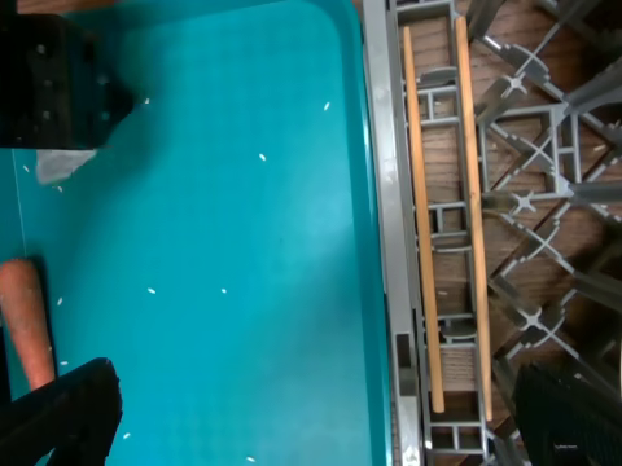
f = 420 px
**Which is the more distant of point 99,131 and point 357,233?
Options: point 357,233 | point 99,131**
point 357,233

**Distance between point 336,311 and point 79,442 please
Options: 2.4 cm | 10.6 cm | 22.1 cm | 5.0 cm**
22.1 cm

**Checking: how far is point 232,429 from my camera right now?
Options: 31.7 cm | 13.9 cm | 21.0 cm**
31.7 cm

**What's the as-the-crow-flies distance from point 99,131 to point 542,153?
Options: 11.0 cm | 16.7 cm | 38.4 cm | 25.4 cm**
25.4 cm

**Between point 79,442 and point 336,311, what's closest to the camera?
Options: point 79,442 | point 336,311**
point 79,442

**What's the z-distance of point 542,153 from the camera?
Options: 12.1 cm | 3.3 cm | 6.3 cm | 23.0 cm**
23.0 cm

